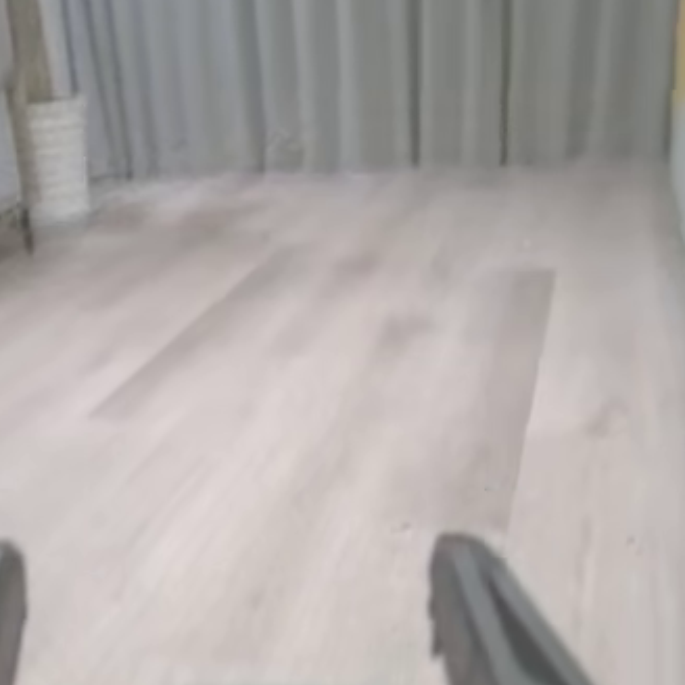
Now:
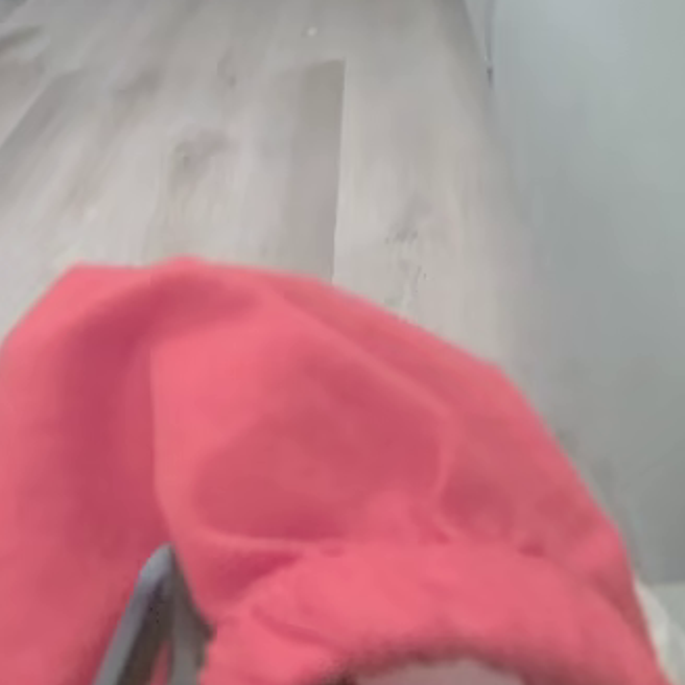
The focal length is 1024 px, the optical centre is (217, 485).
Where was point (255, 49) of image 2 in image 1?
[472, 248]
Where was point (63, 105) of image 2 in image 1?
[284, 270]
